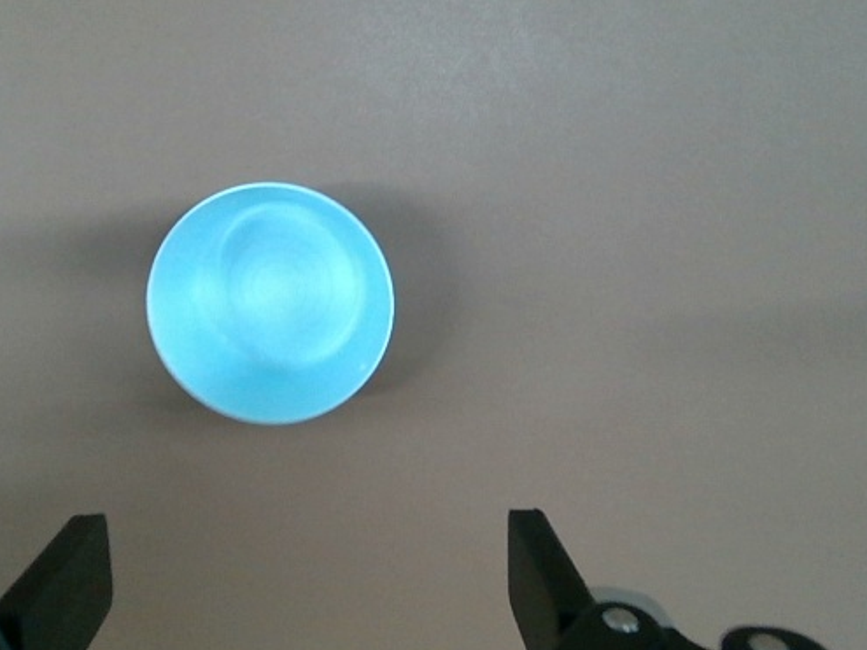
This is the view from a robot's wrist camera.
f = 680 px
Quick one: depth of the blue bowl? (Unit: cm)
Approximately 37.4 cm.
Give me the width of the blue bowl, please. (Unit: cm)
Approximately 12.4 cm.
